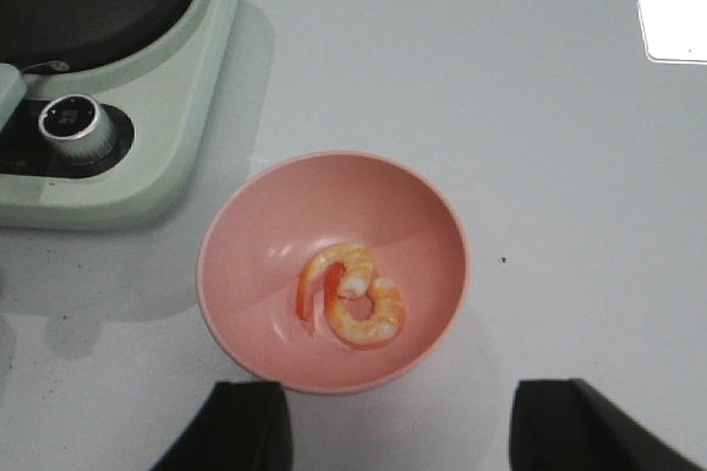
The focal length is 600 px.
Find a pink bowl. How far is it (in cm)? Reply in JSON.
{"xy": [314, 201], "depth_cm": 34.2}
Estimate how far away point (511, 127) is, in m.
0.413
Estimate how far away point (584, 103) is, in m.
0.423
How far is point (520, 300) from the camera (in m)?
0.351
